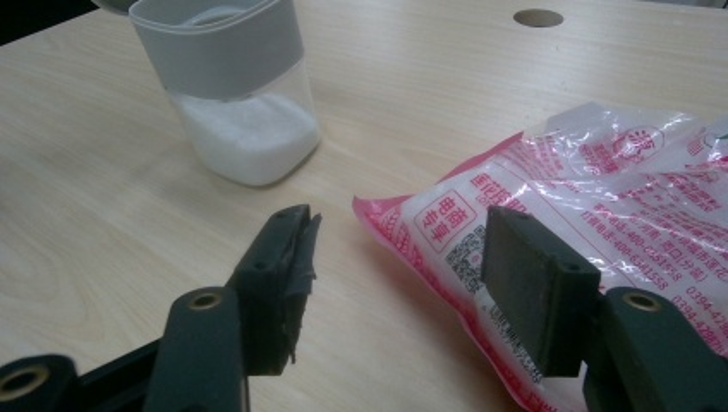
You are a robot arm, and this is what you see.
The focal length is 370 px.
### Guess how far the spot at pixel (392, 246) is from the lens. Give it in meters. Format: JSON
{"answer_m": 0.183}

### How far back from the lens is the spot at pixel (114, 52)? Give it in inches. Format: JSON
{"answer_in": 16.6}

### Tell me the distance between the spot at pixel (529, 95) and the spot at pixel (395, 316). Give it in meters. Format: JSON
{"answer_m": 0.216}

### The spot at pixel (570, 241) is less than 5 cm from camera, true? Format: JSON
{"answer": false}

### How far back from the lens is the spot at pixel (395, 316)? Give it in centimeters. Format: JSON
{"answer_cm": 17.7}

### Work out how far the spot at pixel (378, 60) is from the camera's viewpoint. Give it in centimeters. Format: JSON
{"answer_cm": 35.5}

